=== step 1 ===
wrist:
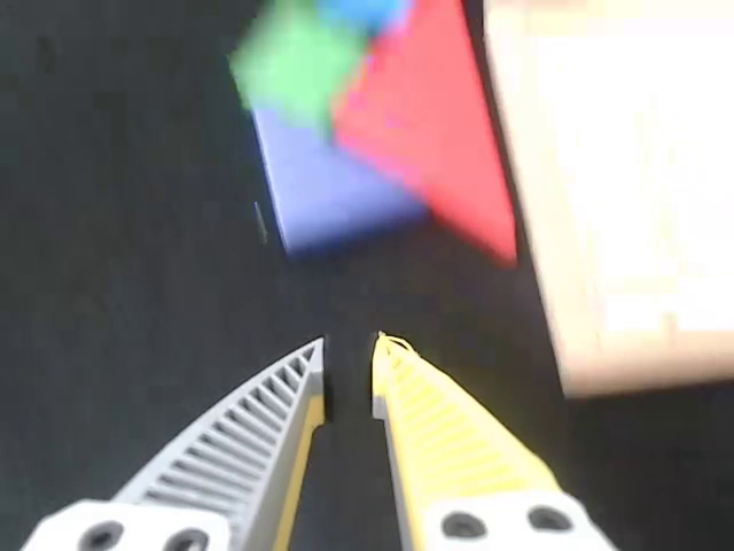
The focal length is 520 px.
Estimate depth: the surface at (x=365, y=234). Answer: The surface at (x=365, y=234) sits about 166 mm away.
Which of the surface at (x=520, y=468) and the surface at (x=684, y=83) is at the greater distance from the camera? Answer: My answer is the surface at (x=684, y=83).
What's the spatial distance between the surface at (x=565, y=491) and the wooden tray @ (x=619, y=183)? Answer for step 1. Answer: Roughly 94 mm in a straight line.
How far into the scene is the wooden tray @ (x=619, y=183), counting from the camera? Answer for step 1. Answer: Somewhere near 164 mm.
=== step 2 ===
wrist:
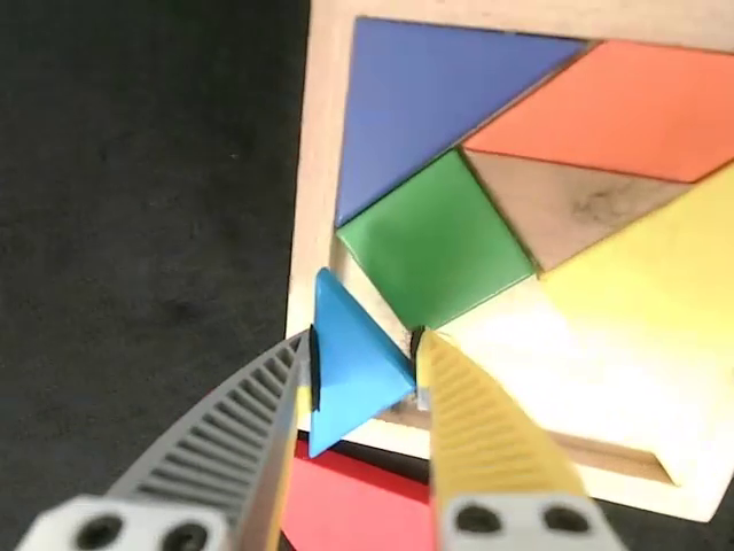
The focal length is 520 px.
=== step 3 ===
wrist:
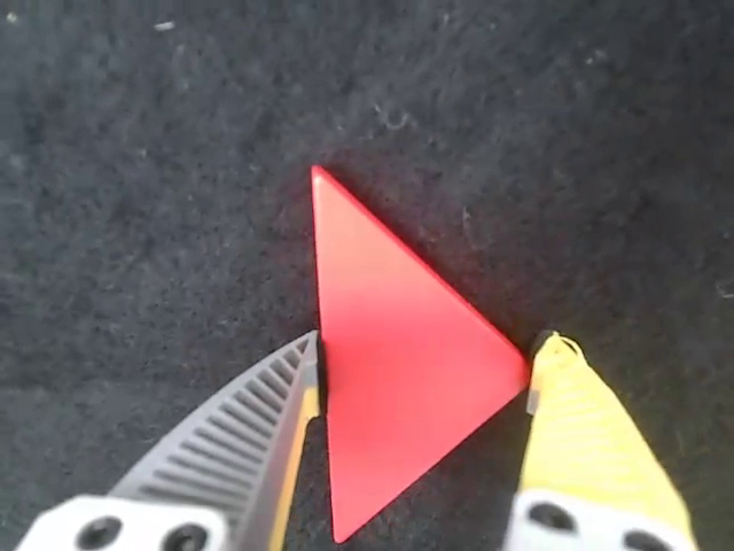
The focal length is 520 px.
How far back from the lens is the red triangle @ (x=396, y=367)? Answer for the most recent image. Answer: Somewhere near 117 mm.
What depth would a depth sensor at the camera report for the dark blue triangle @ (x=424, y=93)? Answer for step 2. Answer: I'd say 119 mm.
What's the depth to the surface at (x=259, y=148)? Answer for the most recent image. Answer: About 107 mm from the camera.
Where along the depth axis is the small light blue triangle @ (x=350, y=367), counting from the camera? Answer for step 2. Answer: 120 mm or so.
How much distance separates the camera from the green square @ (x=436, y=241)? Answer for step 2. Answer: I'd say 127 mm.
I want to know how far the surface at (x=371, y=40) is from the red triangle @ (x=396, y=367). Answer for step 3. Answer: Roughly 68 mm in a straight line.
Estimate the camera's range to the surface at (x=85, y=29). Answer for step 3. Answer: It's 98 mm away.
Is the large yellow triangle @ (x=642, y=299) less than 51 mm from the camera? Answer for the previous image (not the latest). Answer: No.
